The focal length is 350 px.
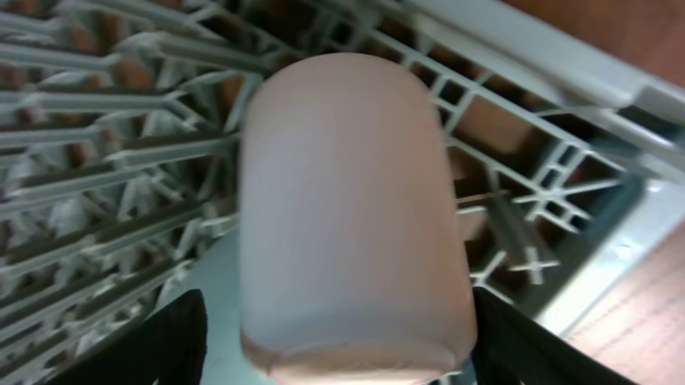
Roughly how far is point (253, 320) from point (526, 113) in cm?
15.4

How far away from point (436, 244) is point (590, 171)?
135mm

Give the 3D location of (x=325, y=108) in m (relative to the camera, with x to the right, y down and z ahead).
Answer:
(-0.004, -0.022, 0.092)

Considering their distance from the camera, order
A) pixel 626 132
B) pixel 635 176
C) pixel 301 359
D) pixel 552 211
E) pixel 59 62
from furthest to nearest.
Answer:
pixel 59 62 → pixel 552 211 → pixel 635 176 → pixel 626 132 → pixel 301 359

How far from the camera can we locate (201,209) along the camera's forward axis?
0.234 metres

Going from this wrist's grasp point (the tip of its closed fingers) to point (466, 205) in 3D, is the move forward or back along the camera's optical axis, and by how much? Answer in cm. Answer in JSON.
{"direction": "forward", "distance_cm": 9.4}

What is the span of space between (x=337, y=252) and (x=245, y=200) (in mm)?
33

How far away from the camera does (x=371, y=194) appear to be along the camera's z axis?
0.082 metres

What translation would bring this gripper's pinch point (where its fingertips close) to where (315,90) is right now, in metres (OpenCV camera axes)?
(-0.006, -0.062, 0.001)

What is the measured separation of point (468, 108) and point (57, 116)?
29.3cm

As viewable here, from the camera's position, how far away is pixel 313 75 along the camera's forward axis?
0.098 metres

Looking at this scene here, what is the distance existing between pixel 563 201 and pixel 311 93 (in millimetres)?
144

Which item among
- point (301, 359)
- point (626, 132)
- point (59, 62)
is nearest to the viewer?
point (301, 359)

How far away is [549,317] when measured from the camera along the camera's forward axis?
17.3cm

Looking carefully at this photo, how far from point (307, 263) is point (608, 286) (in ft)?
0.531

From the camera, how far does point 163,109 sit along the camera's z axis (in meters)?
0.226

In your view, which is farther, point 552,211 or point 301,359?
point 552,211

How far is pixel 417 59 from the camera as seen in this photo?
17.4cm

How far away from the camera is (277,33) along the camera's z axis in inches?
7.87

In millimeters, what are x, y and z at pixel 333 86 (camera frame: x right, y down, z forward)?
(-2, -29, 95)

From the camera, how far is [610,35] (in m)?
0.164

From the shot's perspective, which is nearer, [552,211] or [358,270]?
[358,270]

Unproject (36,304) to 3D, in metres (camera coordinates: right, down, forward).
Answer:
(-0.205, 0.077, 0.233)

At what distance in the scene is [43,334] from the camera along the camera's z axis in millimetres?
326

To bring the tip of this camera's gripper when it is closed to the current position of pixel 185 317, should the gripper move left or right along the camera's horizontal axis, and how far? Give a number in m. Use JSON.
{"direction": "left", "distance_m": 0.038}

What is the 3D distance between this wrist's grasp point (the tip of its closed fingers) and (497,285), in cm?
13.5
